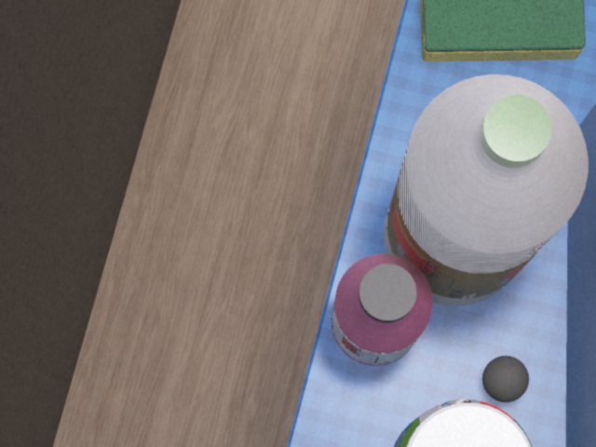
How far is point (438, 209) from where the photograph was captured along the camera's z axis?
80.8 centimetres

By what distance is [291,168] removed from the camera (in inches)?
76.16

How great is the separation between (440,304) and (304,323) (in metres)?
0.870

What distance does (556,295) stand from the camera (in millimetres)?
1045

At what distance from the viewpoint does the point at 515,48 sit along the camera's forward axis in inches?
40.91

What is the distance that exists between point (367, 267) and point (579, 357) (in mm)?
152

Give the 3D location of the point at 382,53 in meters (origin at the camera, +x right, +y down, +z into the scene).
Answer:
(0.097, -0.196, 1.956)

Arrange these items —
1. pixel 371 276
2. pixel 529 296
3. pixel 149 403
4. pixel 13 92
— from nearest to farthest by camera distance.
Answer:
pixel 371 276 → pixel 529 296 → pixel 13 92 → pixel 149 403

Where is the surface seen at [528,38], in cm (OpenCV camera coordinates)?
(14.1, -11.3, 103.9)

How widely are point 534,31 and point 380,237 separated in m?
0.158

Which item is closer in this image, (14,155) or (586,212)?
(586,212)

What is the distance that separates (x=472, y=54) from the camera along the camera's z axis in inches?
41.34

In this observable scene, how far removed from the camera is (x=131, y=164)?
191.9 centimetres

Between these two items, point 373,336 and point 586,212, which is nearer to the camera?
point 373,336

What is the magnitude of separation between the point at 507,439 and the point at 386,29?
3.589 ft

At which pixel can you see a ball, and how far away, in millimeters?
(506, 379), 1009 millimeters

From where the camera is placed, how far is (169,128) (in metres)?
1.942

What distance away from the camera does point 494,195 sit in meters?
0.780
